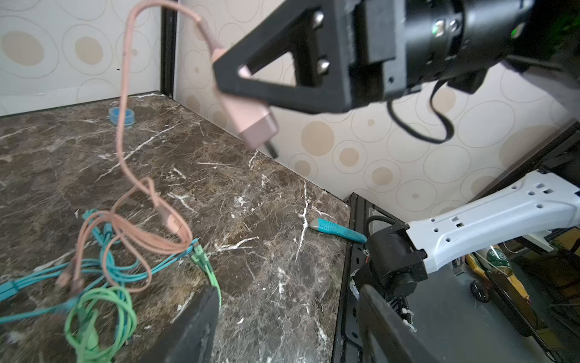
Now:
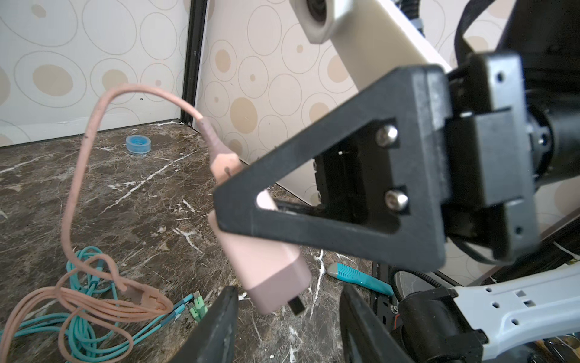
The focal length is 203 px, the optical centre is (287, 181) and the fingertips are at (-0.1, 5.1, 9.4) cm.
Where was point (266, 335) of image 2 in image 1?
[258, 274]
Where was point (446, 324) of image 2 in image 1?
[399, 249]
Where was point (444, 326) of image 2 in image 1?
[397, 250]
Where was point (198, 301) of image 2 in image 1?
[198, 248]
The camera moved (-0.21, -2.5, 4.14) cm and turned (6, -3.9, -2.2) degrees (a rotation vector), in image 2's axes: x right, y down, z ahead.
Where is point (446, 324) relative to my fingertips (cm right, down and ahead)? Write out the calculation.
Same point in image 1: (399, 249)
Lens distortion: small, but non-square pixels can throw off triangulation
Estimated depth ≈ 24.5 cm
Right of the camera ≈ 19.2 cm
Down from the camera ≈ 16.1 cm
From the fingertips = (right, down, depth) - fingertips = (19.2, 16.1, 24.5) - (-0.1, 5.1, 9.4) = (19.3, 11.0, 15.1) cm
Between the fingers? no
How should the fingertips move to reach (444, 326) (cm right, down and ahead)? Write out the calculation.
Same point in image 1: (397, 250)
Lens distortion: small, but non-square pixels can throw off triangulation
Estimated depth ≈ 24.4 cm
Right of the camera ≈ 19.0 cm
Down from the camera ≈ 16.3 cm
From the fingertips = (right, down, depth) - fingertips = (19.0, 16.3, 24.4) - (-0.1, 5.1, 9.4) = (19.1, 11.2, 15.0) cm
Between the fingers? no
